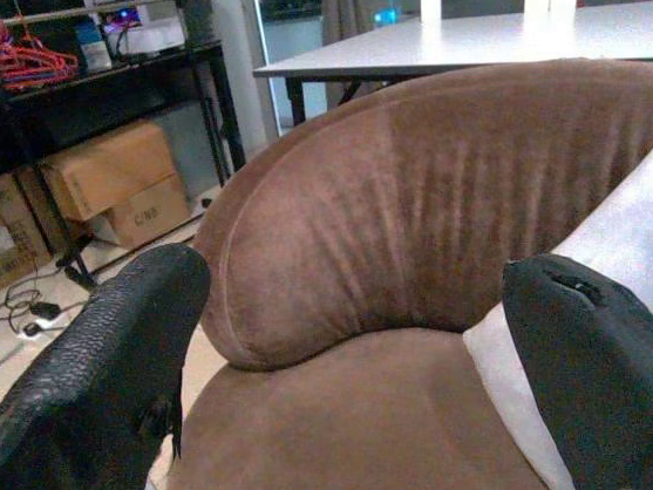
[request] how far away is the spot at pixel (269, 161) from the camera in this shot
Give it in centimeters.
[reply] 69.5
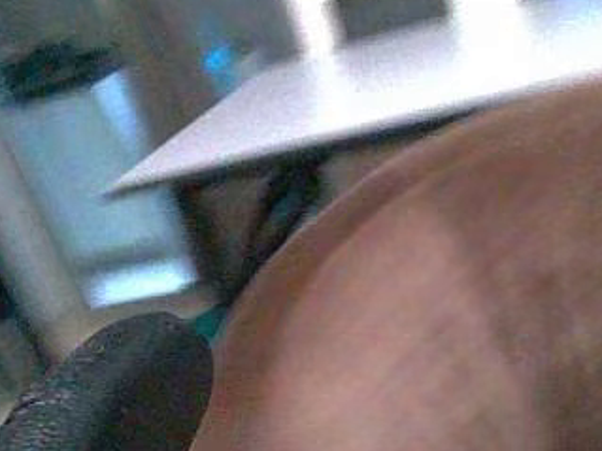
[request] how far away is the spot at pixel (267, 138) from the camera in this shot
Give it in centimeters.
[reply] 95.2
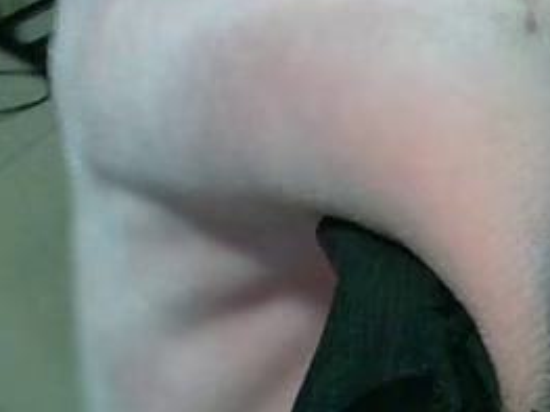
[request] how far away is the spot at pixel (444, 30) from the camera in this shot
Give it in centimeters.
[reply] 7.7
